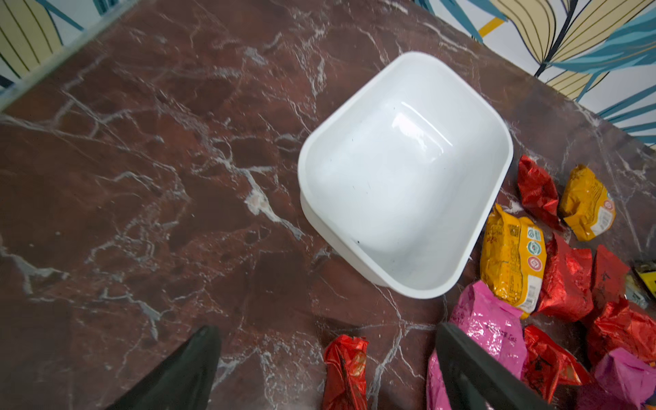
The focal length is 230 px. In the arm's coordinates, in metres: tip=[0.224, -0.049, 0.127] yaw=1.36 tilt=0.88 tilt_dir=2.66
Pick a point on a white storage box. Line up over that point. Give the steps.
White storage box: at (404, 170)
Spot straight below the gripper: (285, 314)
Gap right in the picture ≈ 0.136 m
Gap up in the picture ≈ 0.152 m
Picture right, in the arm's axes = (cos(yaw), sin(yaw)) = (cos(1.36), sin(1.36)) = (0.209, 0.978)
Picture up, in the arm's axes = (-sin(yaw), cos(yaw)) = (-0.978, 0.209)
Move = gap right * picture right + gap up * picture up = 0.136 * (0.209, 0.978) + 0.152 * (-0.978, 0.209) = (-0.120, 0.165) m
Target = tip + move = (0.224, -0.049) + (-0.120, 0.165) = (0.104, 0.116) m
Length of the move = sqrt((-0.120)^2 + 0.165^2) = 0.204 m
Lined up before the move (within 0.02 m)? 0.204 >= 0.02, so no
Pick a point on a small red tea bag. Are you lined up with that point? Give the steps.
Small red tea bag: at (346, 372)
Spot straight below the gripper: (285, 314)
Gap right in the picture ≈ 0.045 m
Gap up in the picture ≈ -0.037 m
Picture right, in the arm's axes = (cos(yaw), sin(yaw)) = (cos(1.36), sin(1.36)) = (0.209, 0.978)
Picture up, in the arm's axes = (-sin(yaw), cos(yaw)) = (-0.978, 0.209)
Move = gap right * picture right + gap up * picture up = 0.045 * (0.209, 0.978) + (-0.037) * (-0.978, 0.209) = (0.046, 0.036) m
Target = tip + move = (0.224, -0.049) + (0.046, 0.036) = (0.270, -0.013) m
Length of the move = sqrt(0.046^2 + 0.036^2) = 0.058 m
Lined up (within 0.02 m)? 0.058 >= 0.02, so no
